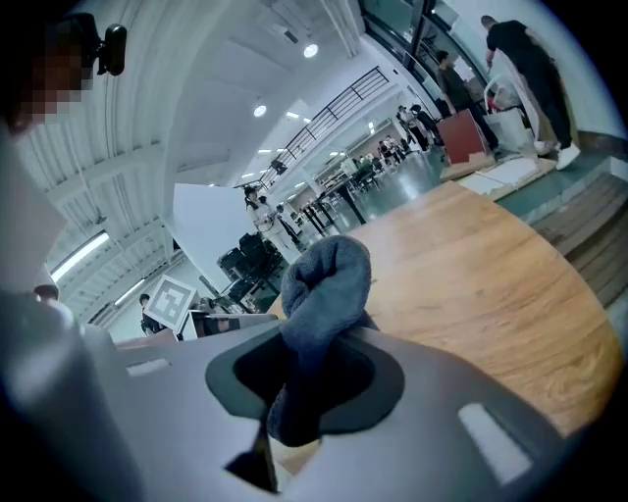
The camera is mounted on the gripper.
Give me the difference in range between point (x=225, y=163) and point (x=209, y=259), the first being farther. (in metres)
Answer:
It's 3.90m farther away.
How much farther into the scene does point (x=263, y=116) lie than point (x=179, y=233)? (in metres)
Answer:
It's 2.68m farther away.
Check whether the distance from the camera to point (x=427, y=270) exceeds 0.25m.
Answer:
Yes
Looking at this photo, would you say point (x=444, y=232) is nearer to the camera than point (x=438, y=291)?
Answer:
No
